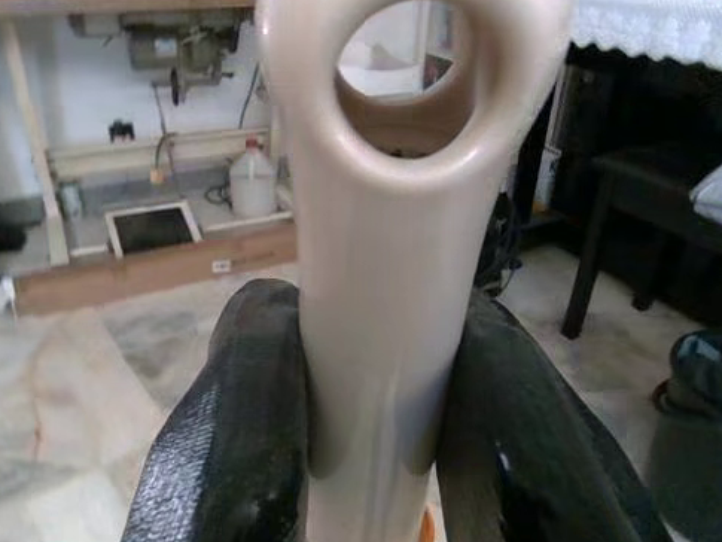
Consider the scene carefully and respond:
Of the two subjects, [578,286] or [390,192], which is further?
[578,286]

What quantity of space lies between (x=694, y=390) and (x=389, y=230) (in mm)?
1021

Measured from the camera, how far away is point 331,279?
0.228 ft

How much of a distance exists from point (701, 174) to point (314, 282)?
125.3 cm

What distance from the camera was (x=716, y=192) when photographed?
1040 mm

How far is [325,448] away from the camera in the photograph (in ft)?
0.272

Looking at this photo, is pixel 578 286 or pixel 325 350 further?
pixel 578 286

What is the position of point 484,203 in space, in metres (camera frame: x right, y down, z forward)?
(0.015, -0.008, 0.075)

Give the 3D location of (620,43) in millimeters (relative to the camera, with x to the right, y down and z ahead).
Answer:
(519, -455, 1244)

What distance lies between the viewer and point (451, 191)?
0.066m

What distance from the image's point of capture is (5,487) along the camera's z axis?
99.0cm

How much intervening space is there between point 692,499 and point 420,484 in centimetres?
104.9

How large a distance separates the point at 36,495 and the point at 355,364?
1.120 metres

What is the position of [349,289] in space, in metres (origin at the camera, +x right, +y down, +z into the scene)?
(-0.001, 0.002, 0.068)

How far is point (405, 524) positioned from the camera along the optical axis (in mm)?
99

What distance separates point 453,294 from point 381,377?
0.013 m

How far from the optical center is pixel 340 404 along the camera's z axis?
0.078 meters

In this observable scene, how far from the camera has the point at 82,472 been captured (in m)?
1.027

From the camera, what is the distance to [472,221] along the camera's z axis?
0.073 m

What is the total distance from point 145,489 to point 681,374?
3.426 feet
